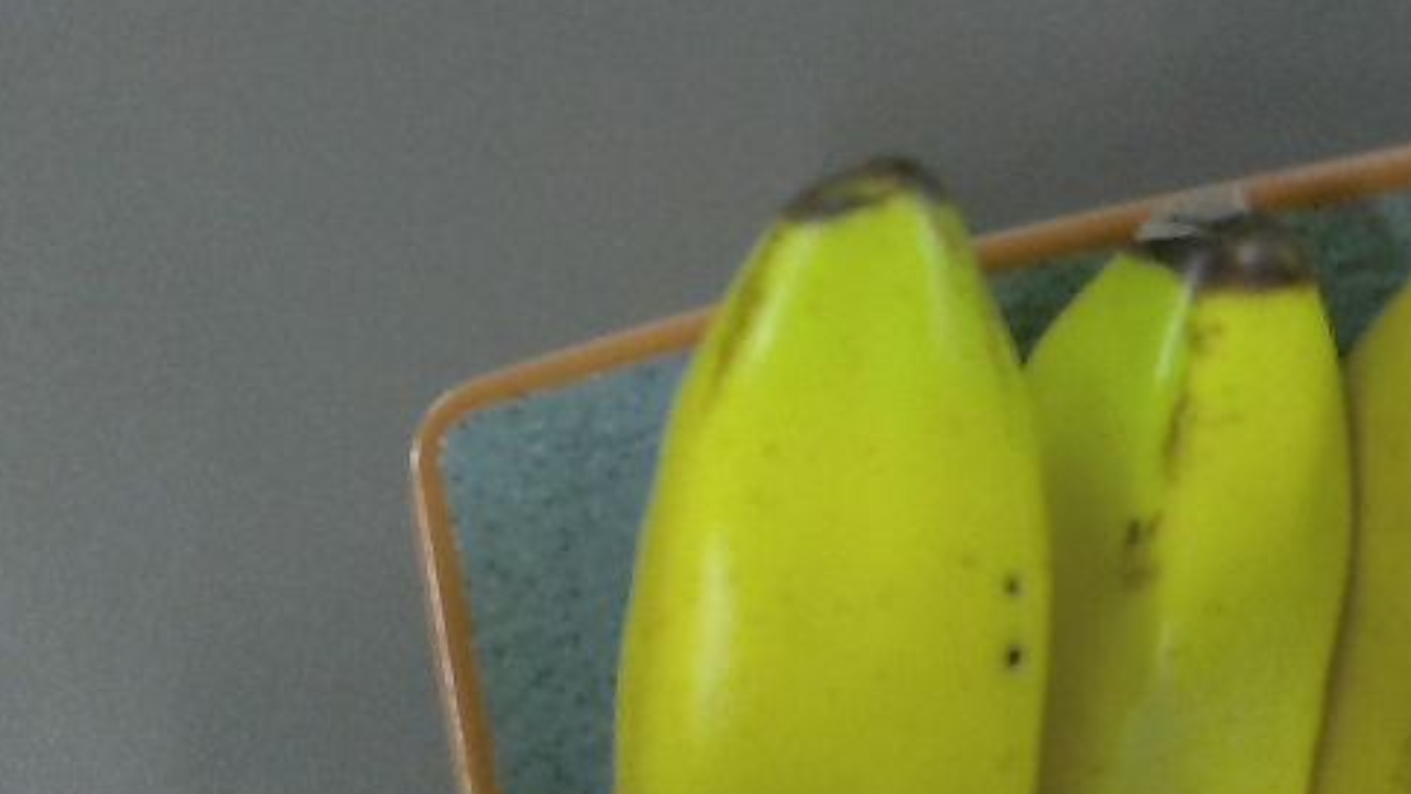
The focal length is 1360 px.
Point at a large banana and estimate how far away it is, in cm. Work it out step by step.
Location: (835, 628)
Opposite edges: (631, 607), (1043, 629)
Apparent span = √((1043 - 631)² + (629 - 607)²) = 413 px
True span ≈ 3.2 cm
Depth = focal length · true span / apparent span = 1360 · 3.2 / 413 = 10.5 cm
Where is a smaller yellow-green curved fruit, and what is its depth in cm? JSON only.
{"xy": [1187, 376], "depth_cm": 13.5}
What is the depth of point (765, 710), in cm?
9.7
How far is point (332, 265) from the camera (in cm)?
21.7
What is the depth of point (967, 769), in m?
0.101
